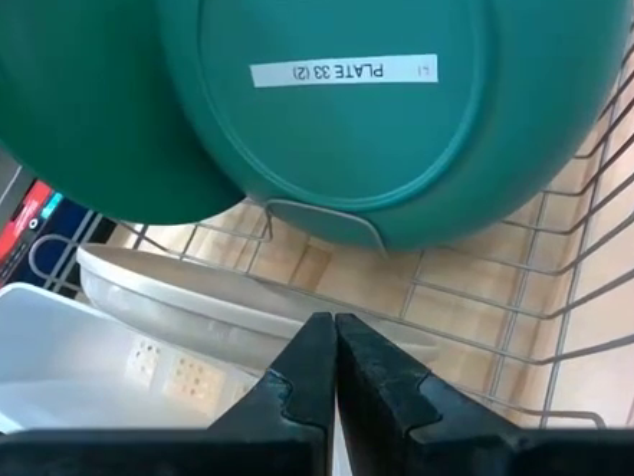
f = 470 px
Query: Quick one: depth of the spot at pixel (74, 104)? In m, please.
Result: 0.245 m.
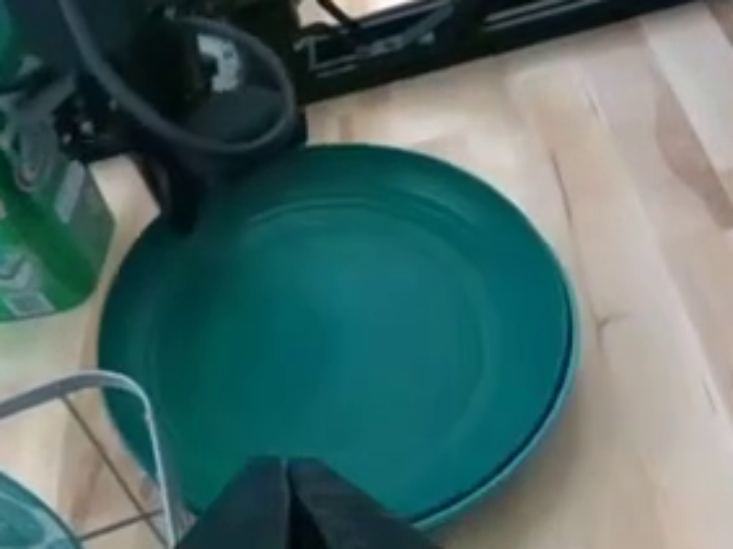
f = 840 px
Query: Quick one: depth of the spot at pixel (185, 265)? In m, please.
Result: 0.512 m.
